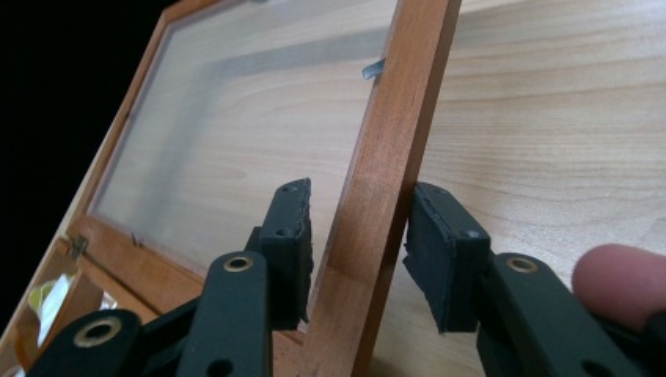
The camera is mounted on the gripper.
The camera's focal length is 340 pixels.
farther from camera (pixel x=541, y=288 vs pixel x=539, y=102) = pixel x=539, y=102
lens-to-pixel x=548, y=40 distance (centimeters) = 14.6
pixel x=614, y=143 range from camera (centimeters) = 11.8
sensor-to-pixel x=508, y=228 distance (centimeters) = 12.8
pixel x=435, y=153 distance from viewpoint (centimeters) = 15.7
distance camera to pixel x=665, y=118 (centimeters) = 11.3
